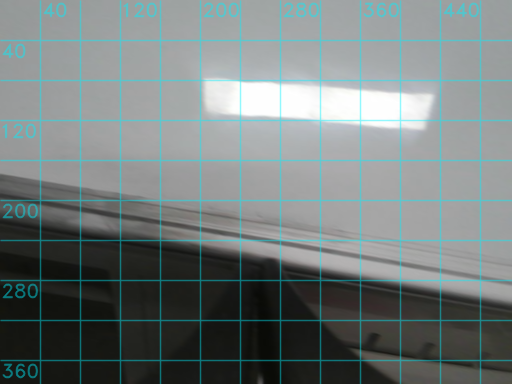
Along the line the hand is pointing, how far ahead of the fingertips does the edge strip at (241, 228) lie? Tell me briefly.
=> Roughly 6.3 centimeters.
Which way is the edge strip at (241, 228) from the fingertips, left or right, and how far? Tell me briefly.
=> About 0.8 centimeters left.
